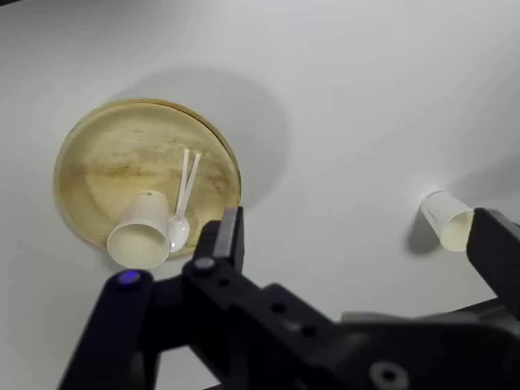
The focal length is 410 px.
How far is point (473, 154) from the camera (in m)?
0.695
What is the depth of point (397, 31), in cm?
58.6
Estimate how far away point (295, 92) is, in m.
0.600
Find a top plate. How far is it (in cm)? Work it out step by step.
Pixel: (126, 143)
Opposite edges: (55, 166), (240, 187)
Size in the image = sqrt((240 - 55)**2 + (187 - 166)**2) = 186 px
Actual size ~ 24.3 cm
Depth = focal length * actual size / size in the image = 410 * 24.3 / 186 = 53.6 cm
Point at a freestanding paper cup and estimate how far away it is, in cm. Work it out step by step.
Pixel: (446, 213)
Opposite edges: (437, 235), (459, 200)
Size in the image = sqrt((459 - 437)**2 + (235 - 200)**2) = 41 px
Actual size ~ 6.6 cm
Depth = focal length * actual size / size in the image = 410 * 6.6 / 41 = 66.0 cm
